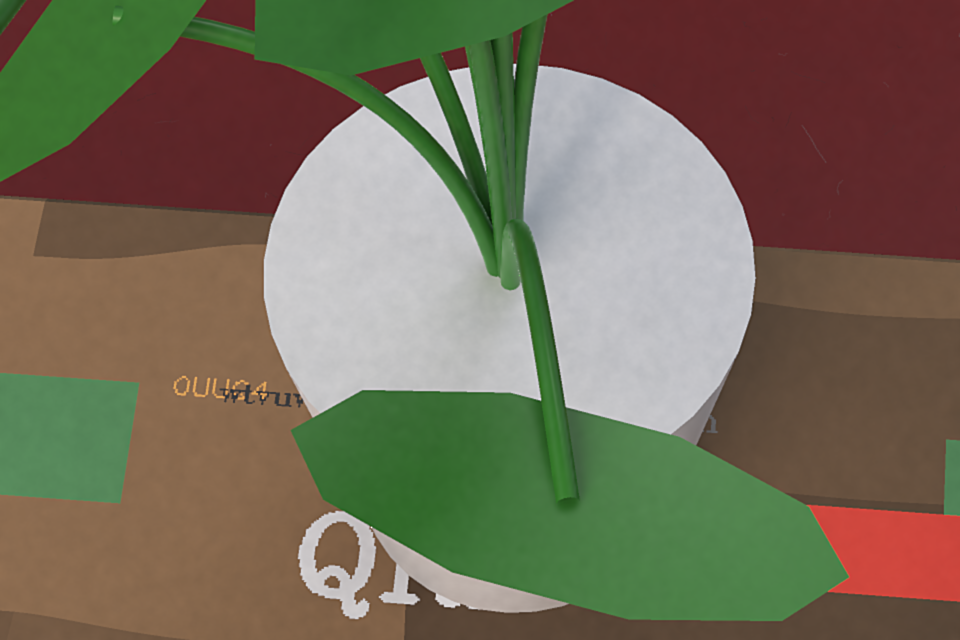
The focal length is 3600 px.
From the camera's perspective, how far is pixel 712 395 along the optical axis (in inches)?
27.17

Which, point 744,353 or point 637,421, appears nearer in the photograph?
point 637,421

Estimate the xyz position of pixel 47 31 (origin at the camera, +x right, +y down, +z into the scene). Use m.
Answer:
(-0.079, -0.053, 0.660)

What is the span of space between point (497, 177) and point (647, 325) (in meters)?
0.051

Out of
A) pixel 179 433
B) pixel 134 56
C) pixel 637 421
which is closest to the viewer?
pixel 134 56

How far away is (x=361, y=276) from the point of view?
703mm

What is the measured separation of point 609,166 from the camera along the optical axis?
0.714 metres

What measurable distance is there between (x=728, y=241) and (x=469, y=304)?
5.2 cm

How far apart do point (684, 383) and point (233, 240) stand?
15.5 cm

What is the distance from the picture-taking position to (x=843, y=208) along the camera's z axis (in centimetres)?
178.3

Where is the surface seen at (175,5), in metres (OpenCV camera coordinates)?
(-0.053, -0.055, 0.626)

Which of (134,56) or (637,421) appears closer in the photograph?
(134,56)

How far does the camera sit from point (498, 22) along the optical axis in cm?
54.8

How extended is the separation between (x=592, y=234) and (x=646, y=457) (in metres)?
0.120

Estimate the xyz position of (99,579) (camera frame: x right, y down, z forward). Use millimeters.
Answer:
(-81, 55, 767)

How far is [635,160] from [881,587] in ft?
0.374

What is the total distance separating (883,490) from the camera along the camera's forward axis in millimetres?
773

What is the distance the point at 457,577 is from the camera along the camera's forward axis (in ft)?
2.438

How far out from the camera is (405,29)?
21.56 inches

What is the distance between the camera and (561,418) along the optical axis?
591 millimetres

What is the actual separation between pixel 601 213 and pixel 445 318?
38mm

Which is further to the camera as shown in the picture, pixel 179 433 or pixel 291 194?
pixel 179 433

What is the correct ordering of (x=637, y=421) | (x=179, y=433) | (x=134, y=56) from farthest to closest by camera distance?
(x=179, y=433)
(x=637, y=421)
(x=134, y=56)
